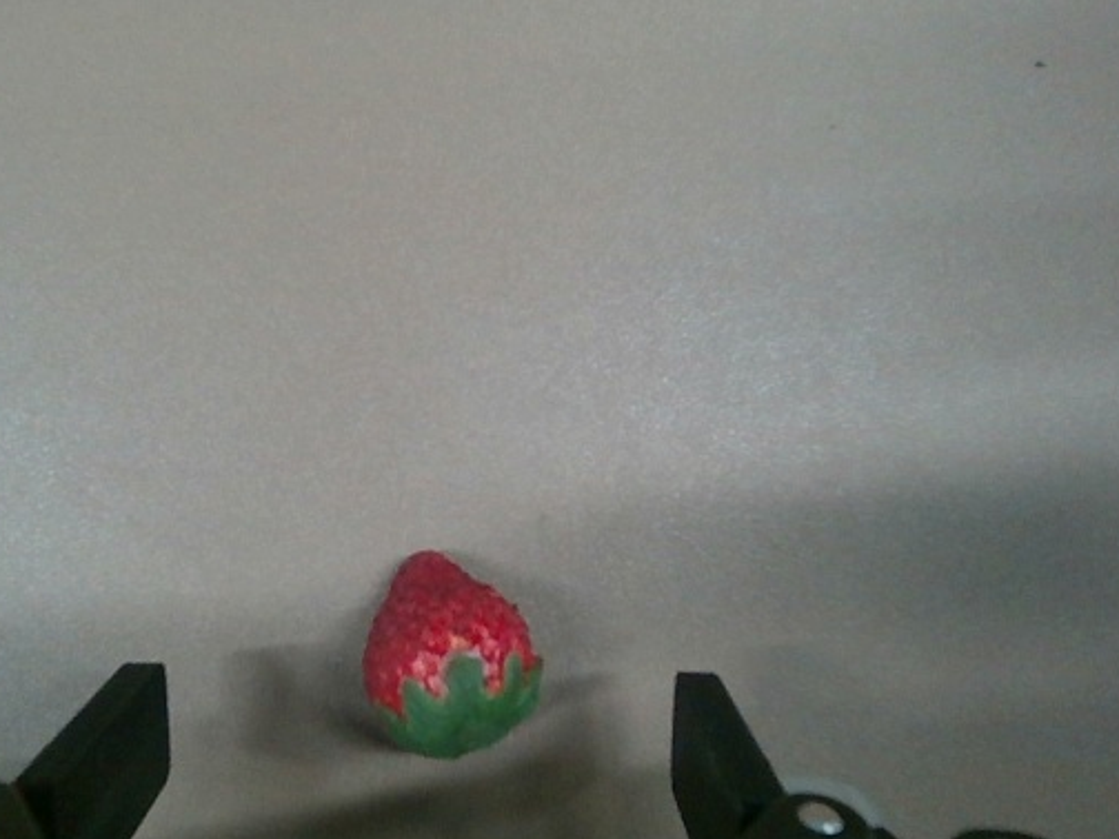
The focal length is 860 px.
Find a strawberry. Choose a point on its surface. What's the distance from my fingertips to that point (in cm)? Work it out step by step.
Where the fingertips would meet: at (421, 721), depth: about 16.4 cm
Strawberry: at (451, 662), depth: about 14.4 cm
Forward = object depth - fingertip depth = 14.4 - 16.4 = -2.0 cm
Right of the fingertips: about 0.6 cm
Down from the fingertips: about -1.7 cm
Distance = sqrt(forward^2 + right^2 + down^2) = sqrt((-2.0)^2 + 0.6^2 + (-1.7)^2) = 2.7 cm
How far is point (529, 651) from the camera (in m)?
0.151
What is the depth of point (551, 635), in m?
0.172
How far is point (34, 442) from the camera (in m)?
0.170
